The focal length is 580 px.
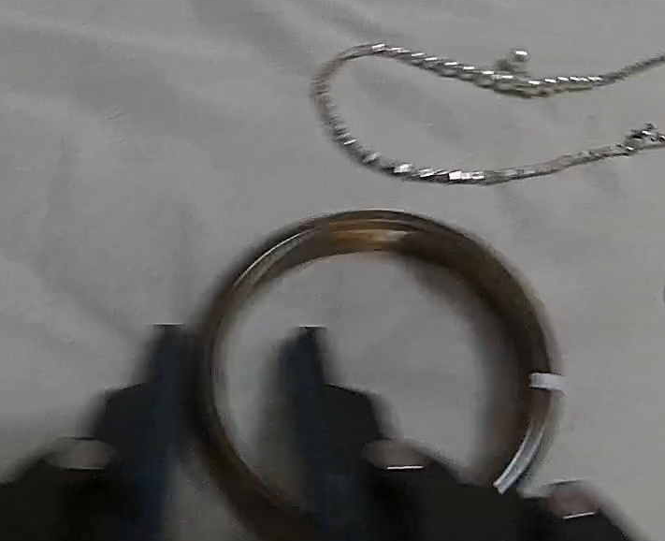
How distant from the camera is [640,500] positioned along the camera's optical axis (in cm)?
11.6

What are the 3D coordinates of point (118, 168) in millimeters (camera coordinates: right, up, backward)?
(-54, 25, -138)

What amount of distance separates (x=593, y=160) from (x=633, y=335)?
2.24 inches

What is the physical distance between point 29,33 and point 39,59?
0.016 meters

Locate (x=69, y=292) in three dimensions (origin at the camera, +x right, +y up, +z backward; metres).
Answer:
(-0.059, -0.006, -0.120)

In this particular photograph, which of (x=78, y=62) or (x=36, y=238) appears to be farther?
(x=78, y=62)

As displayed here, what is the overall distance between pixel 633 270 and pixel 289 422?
0.336 ft

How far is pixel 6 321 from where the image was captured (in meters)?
0.114

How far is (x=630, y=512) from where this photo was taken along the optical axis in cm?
11.4

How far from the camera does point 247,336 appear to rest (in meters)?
0.123

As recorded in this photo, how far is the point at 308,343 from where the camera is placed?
0.116 metres

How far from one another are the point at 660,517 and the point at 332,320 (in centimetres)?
9.6

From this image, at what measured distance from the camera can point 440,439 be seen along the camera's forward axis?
0.118 m

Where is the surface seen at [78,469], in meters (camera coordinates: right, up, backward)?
(-0.036, -0.031, -0.076)

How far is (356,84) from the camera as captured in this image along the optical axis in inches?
6.45

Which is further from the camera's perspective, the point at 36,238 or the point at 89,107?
the point at 89,107

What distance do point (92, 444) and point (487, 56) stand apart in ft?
0.541

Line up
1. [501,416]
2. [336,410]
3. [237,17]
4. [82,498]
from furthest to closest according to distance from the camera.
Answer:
[237,17] > [501,416] > [336,410] > [82,498]

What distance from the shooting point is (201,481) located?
0.348 ft

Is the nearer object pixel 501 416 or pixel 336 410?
pixel 336 410

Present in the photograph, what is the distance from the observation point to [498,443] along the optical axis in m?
0.119

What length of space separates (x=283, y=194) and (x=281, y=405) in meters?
0.053

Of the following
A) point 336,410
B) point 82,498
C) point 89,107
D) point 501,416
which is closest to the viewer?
point 82,498
